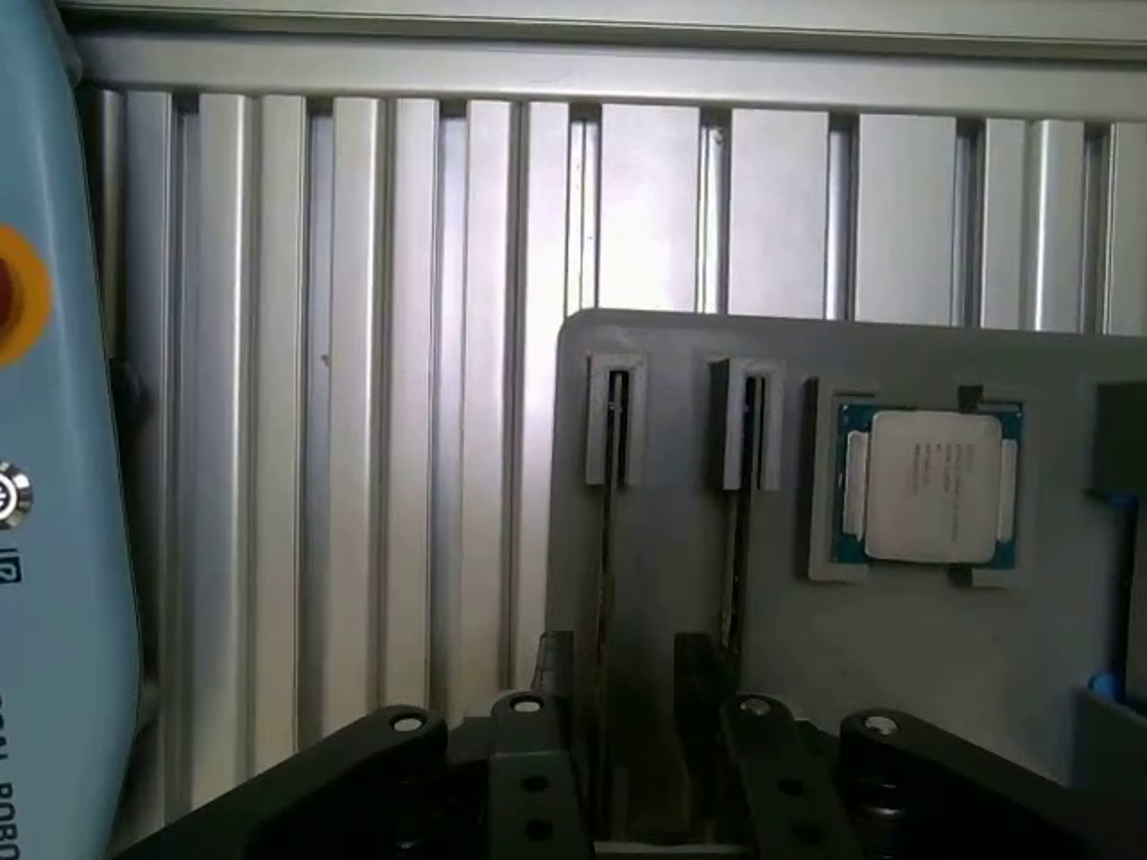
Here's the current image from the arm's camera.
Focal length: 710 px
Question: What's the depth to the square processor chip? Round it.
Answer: About 20 cm.

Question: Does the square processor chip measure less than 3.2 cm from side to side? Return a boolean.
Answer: False

